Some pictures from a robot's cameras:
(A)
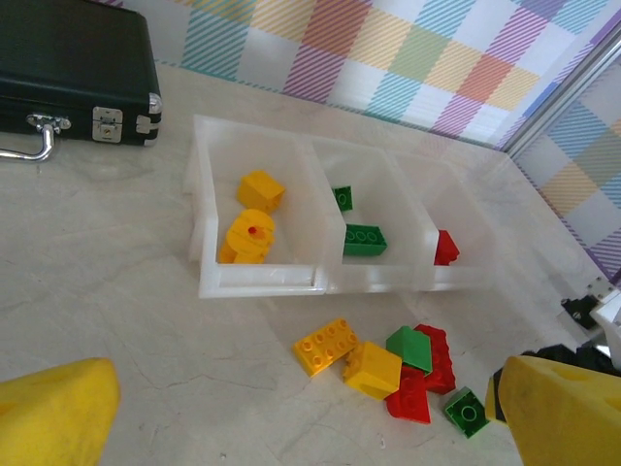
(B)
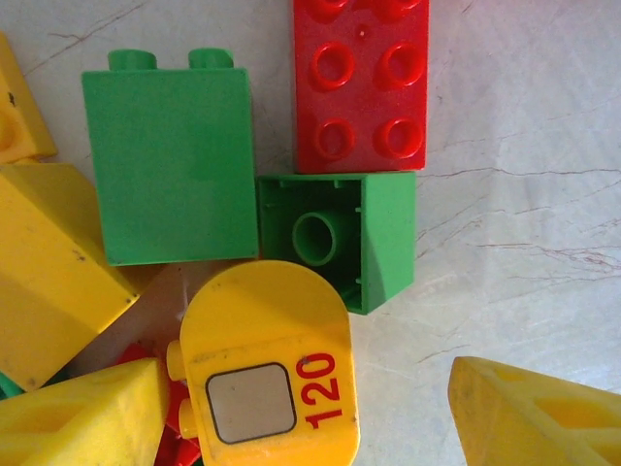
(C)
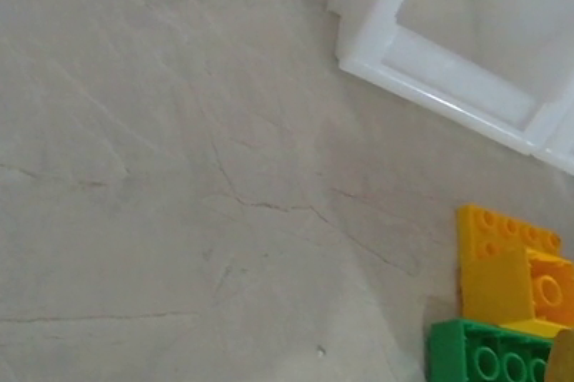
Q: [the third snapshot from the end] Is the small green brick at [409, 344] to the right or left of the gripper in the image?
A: right
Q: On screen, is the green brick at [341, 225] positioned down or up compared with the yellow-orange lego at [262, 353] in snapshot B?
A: up
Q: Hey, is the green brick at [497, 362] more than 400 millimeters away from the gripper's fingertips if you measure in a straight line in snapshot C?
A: No.
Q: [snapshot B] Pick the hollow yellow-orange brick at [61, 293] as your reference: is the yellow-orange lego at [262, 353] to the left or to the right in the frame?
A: right
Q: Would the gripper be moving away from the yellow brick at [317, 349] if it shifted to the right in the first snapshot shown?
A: No.
